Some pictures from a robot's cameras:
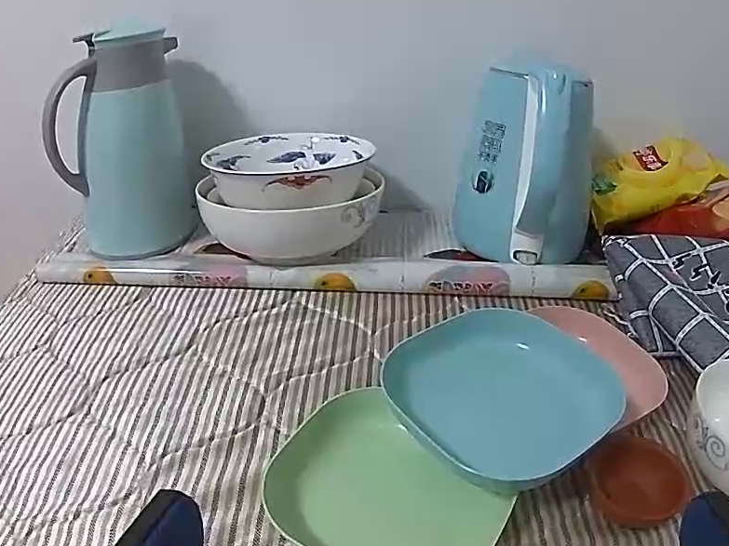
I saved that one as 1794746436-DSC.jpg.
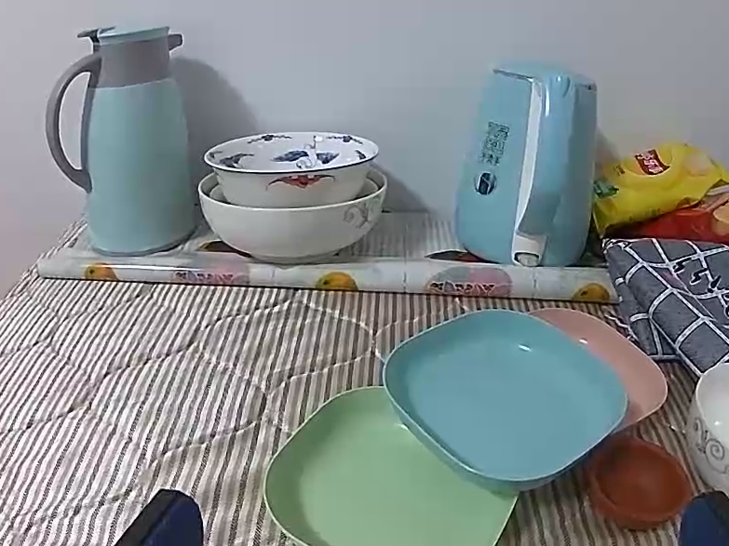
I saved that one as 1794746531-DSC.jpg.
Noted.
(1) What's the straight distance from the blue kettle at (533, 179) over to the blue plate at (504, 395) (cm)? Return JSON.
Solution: {"estimate_cm": 20.3}
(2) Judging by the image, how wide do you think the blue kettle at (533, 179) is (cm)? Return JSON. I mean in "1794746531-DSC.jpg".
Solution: {"estimate_cm": 13.3}
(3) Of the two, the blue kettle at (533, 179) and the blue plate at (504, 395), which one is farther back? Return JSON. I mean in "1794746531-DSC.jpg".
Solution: {"estimate": "blue kettle"}
